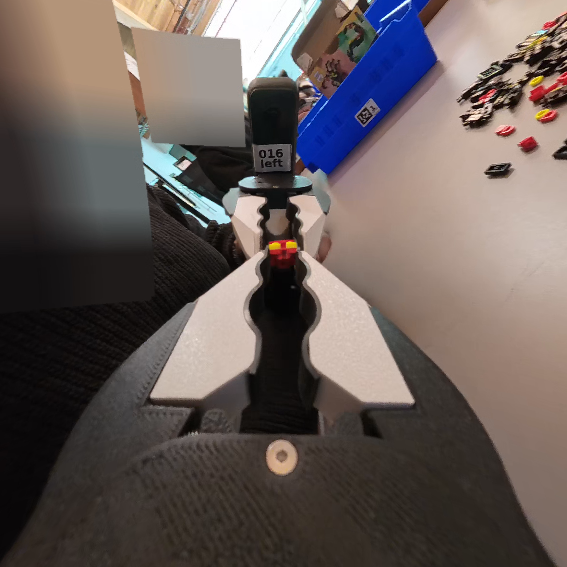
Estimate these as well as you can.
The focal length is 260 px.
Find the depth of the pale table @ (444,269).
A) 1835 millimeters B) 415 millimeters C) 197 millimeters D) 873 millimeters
C)
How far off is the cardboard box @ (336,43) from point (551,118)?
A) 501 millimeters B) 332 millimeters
A)
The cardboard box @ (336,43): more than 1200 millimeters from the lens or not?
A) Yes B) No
B)
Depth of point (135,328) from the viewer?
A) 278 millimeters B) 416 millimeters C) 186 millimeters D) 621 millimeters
C)
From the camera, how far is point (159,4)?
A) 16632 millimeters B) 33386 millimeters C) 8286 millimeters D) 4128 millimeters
D)
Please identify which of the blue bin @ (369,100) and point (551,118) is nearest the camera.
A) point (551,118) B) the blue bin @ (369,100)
A)
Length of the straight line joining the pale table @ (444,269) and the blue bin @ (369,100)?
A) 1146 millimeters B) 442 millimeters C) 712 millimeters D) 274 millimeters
B)
